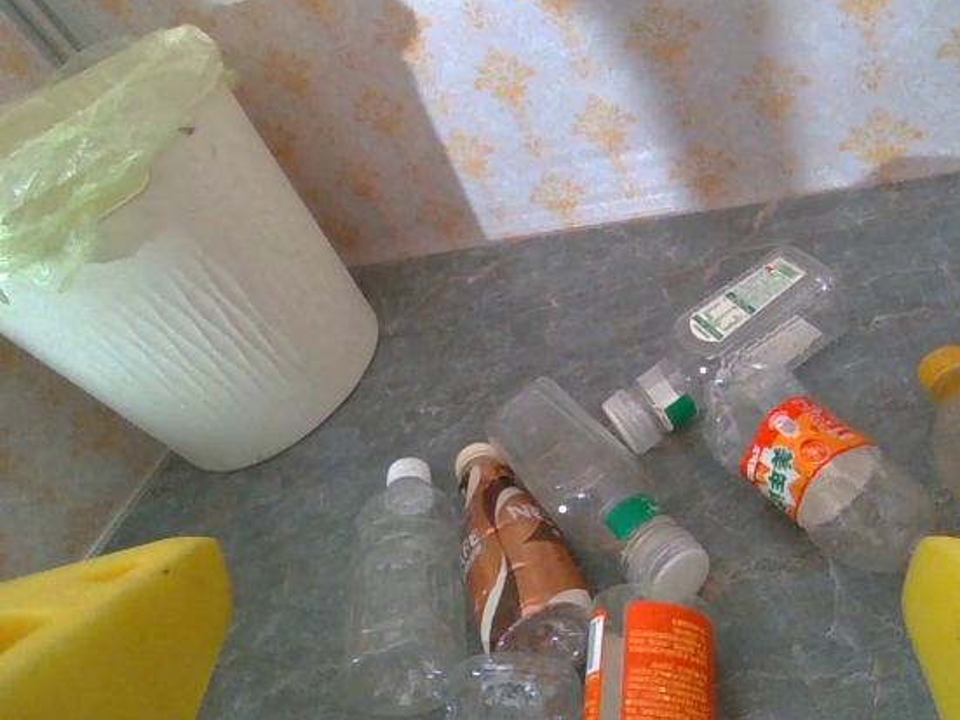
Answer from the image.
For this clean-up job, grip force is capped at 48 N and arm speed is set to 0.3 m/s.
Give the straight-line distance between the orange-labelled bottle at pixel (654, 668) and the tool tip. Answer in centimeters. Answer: 22.8 centimeters
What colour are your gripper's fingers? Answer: My gripper's fingers are yellow.
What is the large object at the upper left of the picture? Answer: It is a white waste bin with a plastic bag lining it.
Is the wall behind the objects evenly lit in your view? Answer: No, the wall has bright patches broken up by darker shadows.
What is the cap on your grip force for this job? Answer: 48 N
